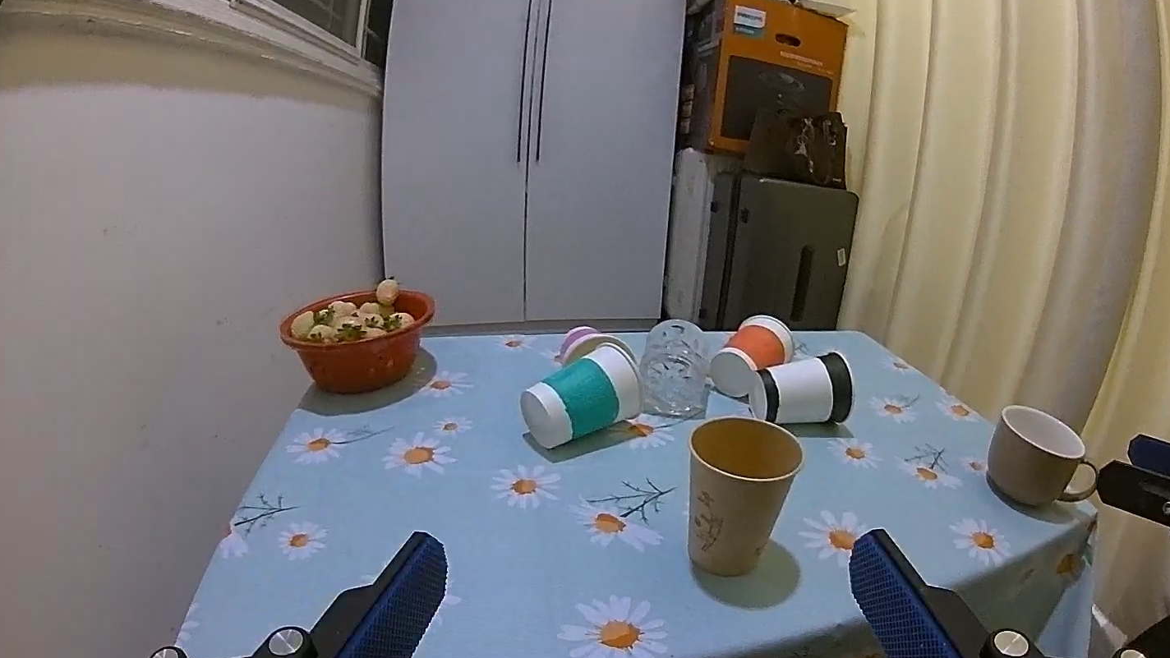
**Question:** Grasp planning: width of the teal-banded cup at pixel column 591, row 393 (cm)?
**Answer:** ~6.0 centimetres

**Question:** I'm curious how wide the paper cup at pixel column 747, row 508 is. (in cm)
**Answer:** ~5.6 centimetres

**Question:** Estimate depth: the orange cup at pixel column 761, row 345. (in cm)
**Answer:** ~54.2 centimetres

